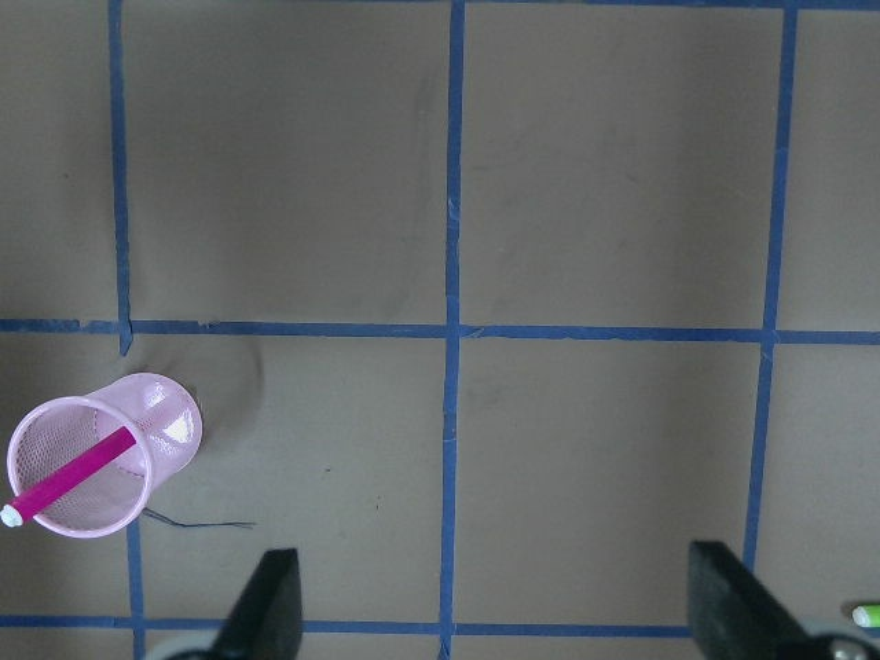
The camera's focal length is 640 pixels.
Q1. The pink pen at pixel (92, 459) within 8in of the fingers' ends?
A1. nope

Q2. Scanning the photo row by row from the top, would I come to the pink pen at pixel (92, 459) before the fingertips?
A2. yep

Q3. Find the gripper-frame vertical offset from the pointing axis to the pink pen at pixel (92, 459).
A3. down 2.1in

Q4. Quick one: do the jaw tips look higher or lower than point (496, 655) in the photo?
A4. higher

